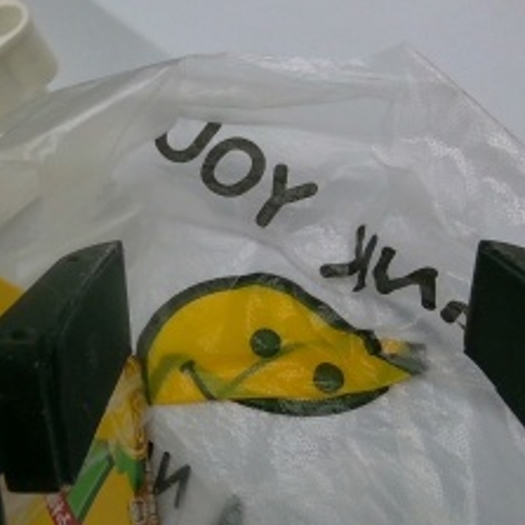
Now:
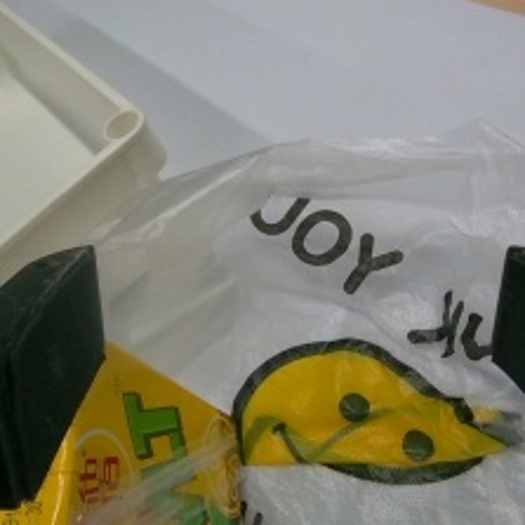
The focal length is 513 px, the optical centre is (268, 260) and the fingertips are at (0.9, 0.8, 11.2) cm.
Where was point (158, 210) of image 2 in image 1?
[50, 124]
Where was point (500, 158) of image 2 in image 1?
[424, 87]
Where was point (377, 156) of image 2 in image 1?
[299, 77]
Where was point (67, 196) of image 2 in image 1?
out of view
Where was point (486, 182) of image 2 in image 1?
[407, 111]
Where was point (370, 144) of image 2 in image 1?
[292, 63]
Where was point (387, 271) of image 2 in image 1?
[301, 204]
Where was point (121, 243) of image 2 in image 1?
[5, 161]
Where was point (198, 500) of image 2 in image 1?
[103, 444]
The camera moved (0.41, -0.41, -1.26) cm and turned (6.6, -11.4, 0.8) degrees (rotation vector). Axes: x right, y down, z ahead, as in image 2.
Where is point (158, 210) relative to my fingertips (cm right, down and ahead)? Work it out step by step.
Same point in image 1: (50, 124)
Lens distortion: small
With the camera's turn undone = (50, 124) rotated by (-6.6, 11.4, -0.8) degrees = (165, 194)
Disparity in y = 194 - 210 = -16 px
Pixels from centre = 194 - 260 = -66 px
Depth = (focal length · move down - pixels from centre · move ahead) / disparity = (513 · (-0.41) - (-66) · (-1.26)) / (-16) = (-210.33 - 83.16) / (-16) = -293.49 / (-16) = 18.3 cm
Right of the camera = (x - centre x) · depth / focal length = (158 - 268) · 18.3 / 513 = -3.9 cm
Down from the camera = (y - centre y) · depth / focal length = (210 - 260) · 18.3 / 513 = -1.8 cm
Offset = (right, down, depth) - fingertips = (-3.9, -1.8, 18.3) - (0.9, 0.8, 11.2) = (-4.8, -2.6, 7.1) cm
If I closed now, would that point be between the fingertips? no
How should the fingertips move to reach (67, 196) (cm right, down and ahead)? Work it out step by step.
Same point in image 1: out of view, so can't triangulate
Depth ≈ 20.3 cm
Right of the camera = (x - centre x) · depth / focal length = (67 - 268) · 20.3 / 513 = -8.0 cm
Down from the camera = (y - centre y) · depth / focal length = (196 - 260) · 20.3 / 513 = -2.5 cm
Offset = (right, down, depth) - fingertips = (-8.0, -2.5, 20.3) - (0.9, 0.8, 11.2) = (-8.9, -3.3, 9.1) cm
If I closed now, would that point be between the fingertips? no
